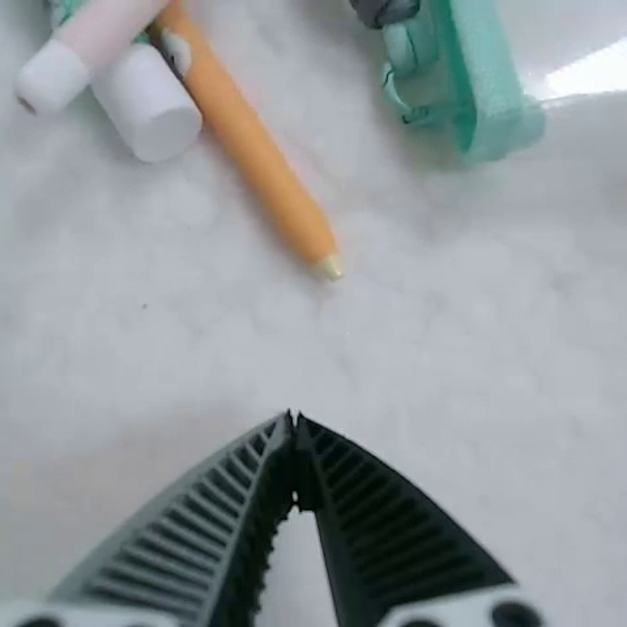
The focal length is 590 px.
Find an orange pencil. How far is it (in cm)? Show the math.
Location: (250, 143)
Opposite edges: (228, 156), (266, 131)
Apparent size = sqrt((266 - 228)^2 + (156 - 131)^2) = 45 px
Real size: about 1.2 cm
Depth = focal length * real size / apparent size = 590 * 1.2 / 45 = 15.7 cm
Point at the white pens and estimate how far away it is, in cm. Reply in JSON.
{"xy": [103, 79], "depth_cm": 14.8}
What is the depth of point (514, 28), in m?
0.168
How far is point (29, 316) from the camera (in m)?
0.152
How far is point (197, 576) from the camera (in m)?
0.085
